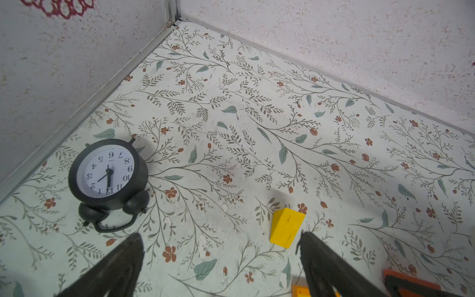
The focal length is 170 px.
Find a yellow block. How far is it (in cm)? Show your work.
Position in the image: (285, 228)
Edge pixels: (277, 245), (291, 209)
Size in the image = sqrt((291 - 277)^2 + (245 - 209)^2) = 39 px
Physical size: about 5.7 cm
Depth = focal length * physical size / size in the image = 170 * 5.7 / 39 = 24.8 cm
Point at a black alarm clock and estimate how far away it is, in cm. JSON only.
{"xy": [109, 174], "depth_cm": 22.8}
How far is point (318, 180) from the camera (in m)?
0.293
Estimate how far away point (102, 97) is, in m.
0.332
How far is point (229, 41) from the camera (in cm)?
43.4
